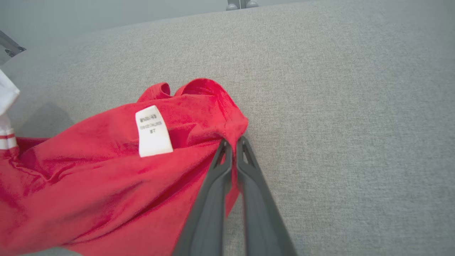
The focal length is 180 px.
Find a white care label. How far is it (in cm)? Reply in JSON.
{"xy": [153, 132], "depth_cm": 14.1}
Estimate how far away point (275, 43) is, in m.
0.242
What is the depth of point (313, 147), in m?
0.167
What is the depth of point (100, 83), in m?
0.258
